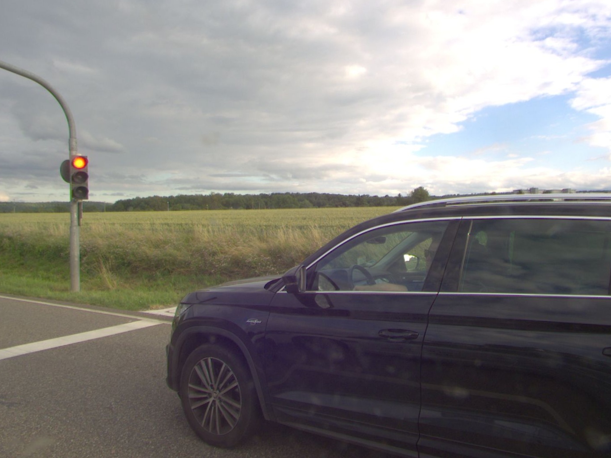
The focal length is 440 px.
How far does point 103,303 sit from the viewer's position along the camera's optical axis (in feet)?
30.2

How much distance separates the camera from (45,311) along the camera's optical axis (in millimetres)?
8311

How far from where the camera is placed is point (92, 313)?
26.9 ft

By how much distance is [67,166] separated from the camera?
1165 centimetres

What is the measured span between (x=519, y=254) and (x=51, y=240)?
69.5 feet

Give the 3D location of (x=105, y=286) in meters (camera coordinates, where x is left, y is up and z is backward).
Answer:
(5.65, -1.55, -12.46)

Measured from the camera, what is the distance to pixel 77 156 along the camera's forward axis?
1133 centimetres

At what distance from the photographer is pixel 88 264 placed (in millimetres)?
16280

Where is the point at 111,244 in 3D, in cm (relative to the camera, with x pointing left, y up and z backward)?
(705, -53, -1600)

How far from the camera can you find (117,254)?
1542 centimetres

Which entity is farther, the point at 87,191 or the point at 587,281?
the point at 87,191

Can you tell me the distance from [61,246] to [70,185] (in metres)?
8.13

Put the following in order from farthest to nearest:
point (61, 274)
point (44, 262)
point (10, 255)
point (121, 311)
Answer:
point (10, 255) > point (44, 262) > point (61, 274) > point (121, 311)

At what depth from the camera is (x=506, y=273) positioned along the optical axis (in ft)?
7.43

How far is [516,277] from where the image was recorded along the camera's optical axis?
2.11m

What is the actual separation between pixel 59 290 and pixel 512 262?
1127 cm

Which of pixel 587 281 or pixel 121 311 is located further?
pixel 121 311

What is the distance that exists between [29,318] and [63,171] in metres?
5.04

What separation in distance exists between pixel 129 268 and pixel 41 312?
6.66 meters

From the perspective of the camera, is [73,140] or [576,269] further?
[73,140]

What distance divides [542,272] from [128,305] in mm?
8314

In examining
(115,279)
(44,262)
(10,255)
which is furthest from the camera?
(10,255)

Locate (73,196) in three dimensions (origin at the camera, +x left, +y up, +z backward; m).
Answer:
(6.00, 0.81, -11.45)
